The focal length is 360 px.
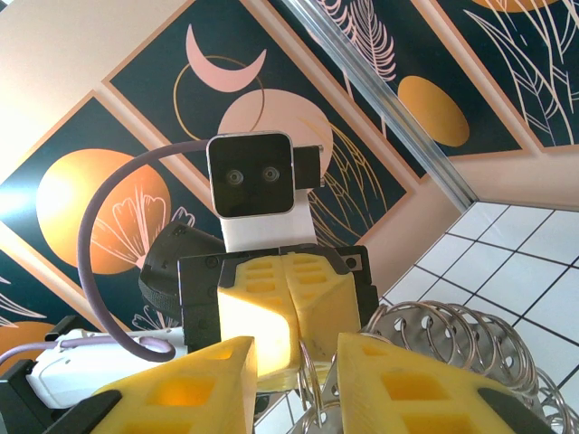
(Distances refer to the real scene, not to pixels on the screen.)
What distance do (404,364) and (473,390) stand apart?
13 millimetres

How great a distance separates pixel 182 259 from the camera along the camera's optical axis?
17.8cm

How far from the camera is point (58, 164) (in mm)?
705

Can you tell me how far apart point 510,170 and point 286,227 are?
2.066ft

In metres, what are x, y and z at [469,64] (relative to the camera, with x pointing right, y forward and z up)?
(0.274, 0.540, 0.238)

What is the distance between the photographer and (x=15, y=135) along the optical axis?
684 mm

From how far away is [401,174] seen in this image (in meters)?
0.83

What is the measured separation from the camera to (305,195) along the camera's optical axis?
194 mm

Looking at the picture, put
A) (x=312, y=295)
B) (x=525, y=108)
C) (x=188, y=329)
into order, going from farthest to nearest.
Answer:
(x=525, y=108)
(x=188, y=329)
(x=312, y=295)

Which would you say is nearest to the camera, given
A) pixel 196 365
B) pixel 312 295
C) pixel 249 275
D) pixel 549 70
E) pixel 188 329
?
pixel 196 365

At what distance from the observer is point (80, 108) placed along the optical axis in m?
0.70

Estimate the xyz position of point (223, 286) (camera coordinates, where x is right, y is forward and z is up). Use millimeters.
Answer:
(-24, 133, -24)

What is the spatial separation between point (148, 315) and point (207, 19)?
0.63 meters

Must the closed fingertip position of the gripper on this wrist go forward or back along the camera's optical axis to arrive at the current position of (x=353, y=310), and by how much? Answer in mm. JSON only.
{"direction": "forward", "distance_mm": 33}

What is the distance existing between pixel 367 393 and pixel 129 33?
0.82 m

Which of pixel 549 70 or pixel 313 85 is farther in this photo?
pixel 313 85

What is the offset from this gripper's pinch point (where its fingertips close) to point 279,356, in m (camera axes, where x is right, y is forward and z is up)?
(-0.005, 0.013, -0.006)

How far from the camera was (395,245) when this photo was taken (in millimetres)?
847

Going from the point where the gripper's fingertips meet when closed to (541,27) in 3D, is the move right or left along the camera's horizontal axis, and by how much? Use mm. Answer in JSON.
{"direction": "right", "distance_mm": 291}

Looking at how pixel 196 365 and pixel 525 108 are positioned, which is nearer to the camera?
pixel 196 365

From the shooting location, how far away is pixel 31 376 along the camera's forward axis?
0.33 m

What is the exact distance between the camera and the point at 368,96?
78.4 centimetres

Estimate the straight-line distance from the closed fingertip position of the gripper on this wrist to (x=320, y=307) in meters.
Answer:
0.02

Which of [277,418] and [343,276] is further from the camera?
[277,418]

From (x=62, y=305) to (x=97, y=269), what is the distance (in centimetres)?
10.3

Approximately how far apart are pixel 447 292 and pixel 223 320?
0.61 meters

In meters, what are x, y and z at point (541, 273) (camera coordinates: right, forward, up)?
(0.372, 0.522, -0.078)
